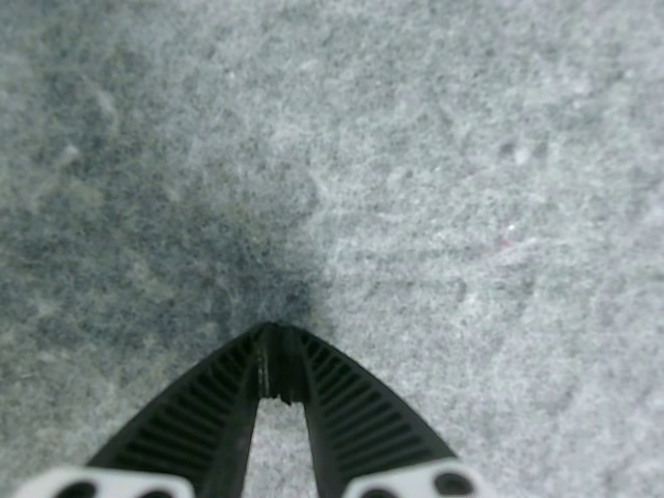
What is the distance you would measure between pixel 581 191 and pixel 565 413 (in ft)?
0.20

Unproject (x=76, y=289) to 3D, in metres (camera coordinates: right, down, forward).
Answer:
(-0.074, 0.011, 0.131)

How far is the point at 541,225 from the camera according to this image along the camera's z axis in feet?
0.41

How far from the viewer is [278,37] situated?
12.3cm

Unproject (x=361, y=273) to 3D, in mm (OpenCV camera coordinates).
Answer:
(6, 7, 130)

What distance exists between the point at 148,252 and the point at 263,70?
0.193 feet

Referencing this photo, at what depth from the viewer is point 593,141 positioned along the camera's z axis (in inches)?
4.82

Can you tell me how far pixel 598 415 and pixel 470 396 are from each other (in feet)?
0.12

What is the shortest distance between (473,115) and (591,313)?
0.06 metres

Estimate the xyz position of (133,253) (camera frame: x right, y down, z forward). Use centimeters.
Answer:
(-5.7, 0.1, 13.0)

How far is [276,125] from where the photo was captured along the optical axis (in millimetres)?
126

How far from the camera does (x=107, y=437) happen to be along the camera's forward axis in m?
0.14

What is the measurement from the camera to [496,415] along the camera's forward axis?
13.2cm

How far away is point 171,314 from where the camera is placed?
132 millimetres

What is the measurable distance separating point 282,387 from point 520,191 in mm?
81

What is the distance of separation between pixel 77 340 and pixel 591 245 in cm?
14.4

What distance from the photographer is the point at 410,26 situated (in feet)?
0.39

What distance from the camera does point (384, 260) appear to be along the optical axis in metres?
0.13
